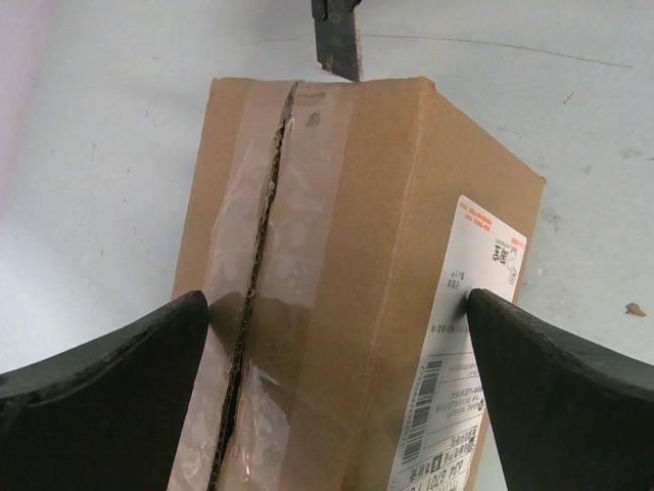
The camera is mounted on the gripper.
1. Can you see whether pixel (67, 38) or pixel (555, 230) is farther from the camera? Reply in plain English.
I think pixel (67, 38).
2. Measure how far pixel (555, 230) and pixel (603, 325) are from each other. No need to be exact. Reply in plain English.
5 centimeters or so.
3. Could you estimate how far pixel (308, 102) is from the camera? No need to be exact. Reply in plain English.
Approximately 13 centimeters.
